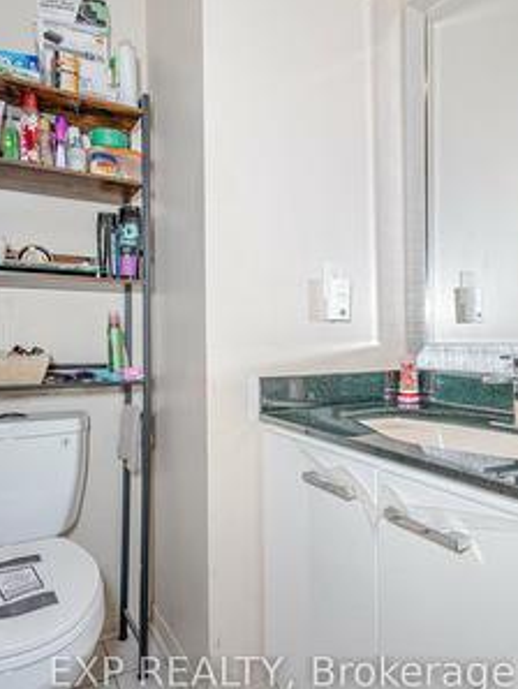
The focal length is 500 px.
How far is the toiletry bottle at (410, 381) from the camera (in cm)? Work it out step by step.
Edge pixels: (409, 359), (409, 409)
Real size ≈ 14.5 cm
Size in the image = 409 − 359 = 50 px
Distance from the camera = focal length × real size ÷ size in the image = 500 × 14.5 ÷ 50 = 145.0 cm
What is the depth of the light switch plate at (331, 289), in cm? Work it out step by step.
Edge pixels: (330, 263), (330, 323)
Real size ≈ 16.7 cm
Size in the image = 323 − 263 = 60 px
Distance from the camera = focal length × real size ÷ size in the image = 500 × 16.7 ÷ 60 = 139.2 cm
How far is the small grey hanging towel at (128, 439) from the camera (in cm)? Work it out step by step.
Edge pixels: (132, 403), (131, 473)
Real size ≈ 21.5 cm
Size in the image = √((132 − 131)² + (473 − 403)²) = 70 px
Distance from the camera = focal length × real size ÷ size in the image = 500 × 21.5 ÷ 70 = 153.6 cm
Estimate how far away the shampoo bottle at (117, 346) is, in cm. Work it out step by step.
Edge pixels: (117, 312), (118, 372)
Real size ≈ 19.5 cm
Size in the image = √((118 − 117)² + (372 − 312)²) = 60 px
Distance from the camera = focal length × real size ÷ size in the image = 500 × 19.5 ÷ 60 = 162.5 cm
